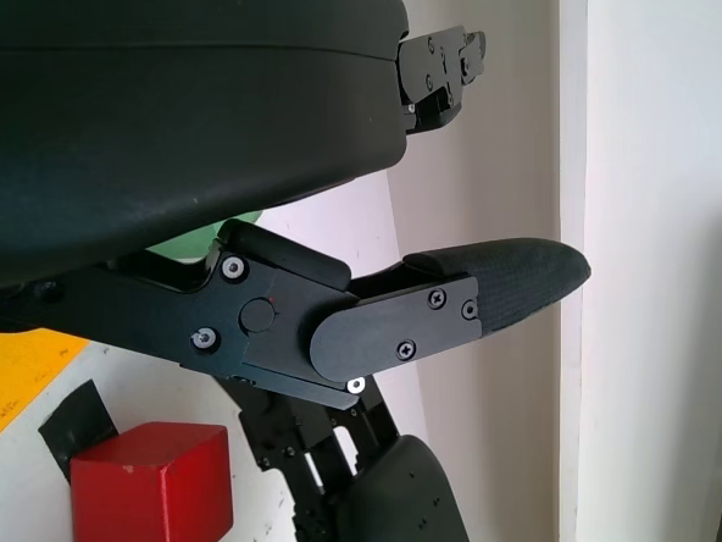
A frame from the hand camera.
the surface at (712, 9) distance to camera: 48 cm.
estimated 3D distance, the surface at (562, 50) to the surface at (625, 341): 40 cm.
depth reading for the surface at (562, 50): 50 cm.
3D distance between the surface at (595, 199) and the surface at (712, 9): 22 cm.
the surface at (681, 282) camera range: 60 cm.
